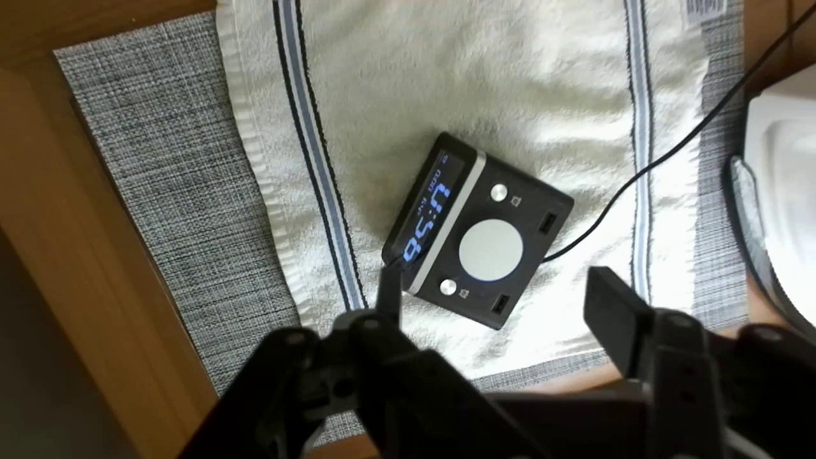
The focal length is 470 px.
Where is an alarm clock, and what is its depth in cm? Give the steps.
Pixel: (491, 250)
Opposite edges: (437, 305), (508, 164)
Size in the image = √((508 − 437)² + (305 − 164)²) = 158 px
Physical size ≈ 9.4 cm
Depth = focal length × physical size / size in the image = 470 × 9.4 / 158 = 28.0 cm
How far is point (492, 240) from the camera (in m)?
0.28
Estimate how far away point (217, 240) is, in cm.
32.5
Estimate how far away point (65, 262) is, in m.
0.32
